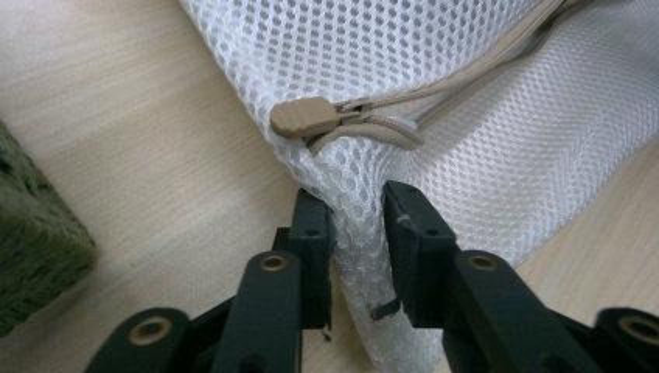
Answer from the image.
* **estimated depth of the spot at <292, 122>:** 8 centimetres.
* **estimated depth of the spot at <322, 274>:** 7 centimetres.
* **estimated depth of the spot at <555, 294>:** 13 centimetres.
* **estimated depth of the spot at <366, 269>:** 9 centimetres.
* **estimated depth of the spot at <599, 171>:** 15 centimetres.
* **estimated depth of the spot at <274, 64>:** 11 centimetres.
